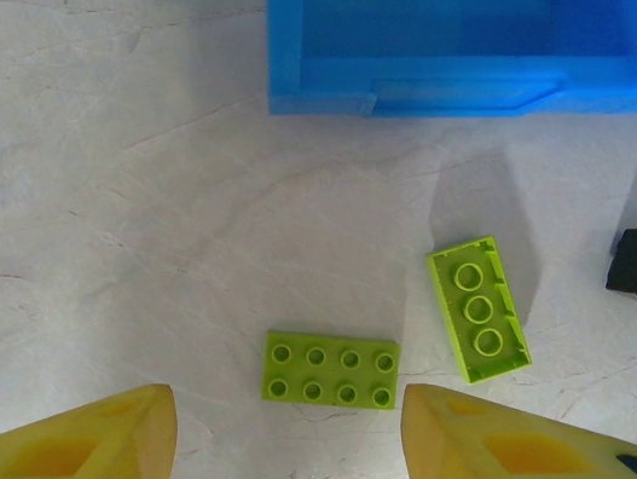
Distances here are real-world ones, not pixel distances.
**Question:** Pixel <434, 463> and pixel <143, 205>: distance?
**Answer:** Somewhere around 18.6 cm.

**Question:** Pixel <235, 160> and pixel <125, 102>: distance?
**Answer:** Somewhere around 6.1 cm.

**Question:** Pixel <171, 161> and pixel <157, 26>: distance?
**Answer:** Somewhere around 6.7 cm.

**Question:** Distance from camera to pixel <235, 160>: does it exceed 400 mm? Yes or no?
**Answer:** No

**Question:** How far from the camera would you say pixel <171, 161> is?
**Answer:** I'd estimate 22.5 cm.

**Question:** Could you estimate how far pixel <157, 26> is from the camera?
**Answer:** Roughly 22.4 cm from the viewpoint.

